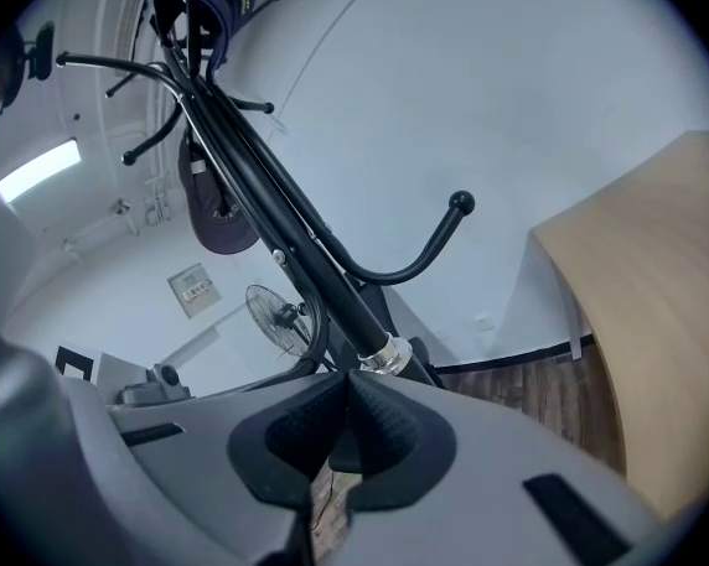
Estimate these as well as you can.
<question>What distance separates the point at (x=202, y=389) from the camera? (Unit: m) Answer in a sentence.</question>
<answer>From the lens, the point at (x=202, y=389) is about 1.571 m away.</answer>
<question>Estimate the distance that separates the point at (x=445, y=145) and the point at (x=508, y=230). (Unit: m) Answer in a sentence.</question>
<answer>The direct distance between the point at (x=445, y=145) and the point at (x=508, y=230) works out to 0.459 m.</answer>
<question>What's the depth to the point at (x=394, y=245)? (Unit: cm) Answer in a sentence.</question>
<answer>The point at (x=394, y=245) has a depth from the camera of 104.6 cm.</answer>
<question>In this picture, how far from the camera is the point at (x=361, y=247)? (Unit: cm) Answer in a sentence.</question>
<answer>The depth of the point at (x=361, y=247) is 117.5 cm.</answer>
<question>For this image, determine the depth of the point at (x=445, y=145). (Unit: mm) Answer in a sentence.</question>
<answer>The depth of the point at (x=445, y=145) is 651 mm.</answer>
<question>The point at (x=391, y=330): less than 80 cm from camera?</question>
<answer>no</answer>
